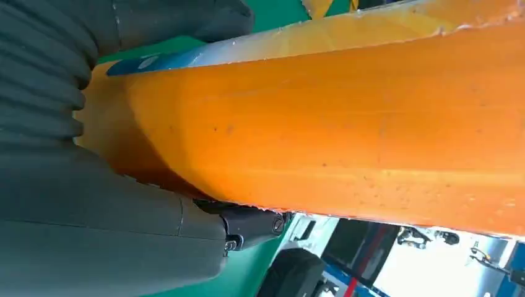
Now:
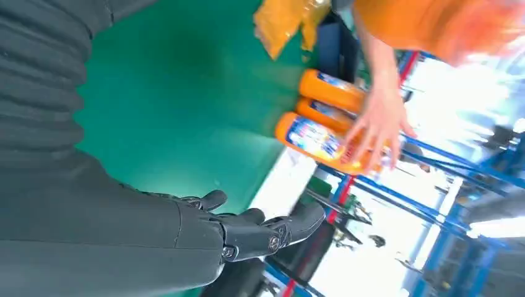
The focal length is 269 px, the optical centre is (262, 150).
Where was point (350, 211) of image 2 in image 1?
hidden
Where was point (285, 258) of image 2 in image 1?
[343, 257]
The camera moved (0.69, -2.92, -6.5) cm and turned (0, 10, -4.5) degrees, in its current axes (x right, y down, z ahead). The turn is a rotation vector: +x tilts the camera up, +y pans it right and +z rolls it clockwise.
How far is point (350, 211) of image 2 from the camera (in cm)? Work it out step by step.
Match in image 1: hidden, so can't triangulate
Depth by eye ~ 434.0 cm
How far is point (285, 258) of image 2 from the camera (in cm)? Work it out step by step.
Match in image 1: (343, 257)
Lens distortion: small
Corrected for the turn = (343, 257) rotated by (0, -10, 4.5) degrees = (286, 257)
Shift in x = 286 - 285 = 1 px, too small to triangulate
Depth by eye ~ 184.0 cm
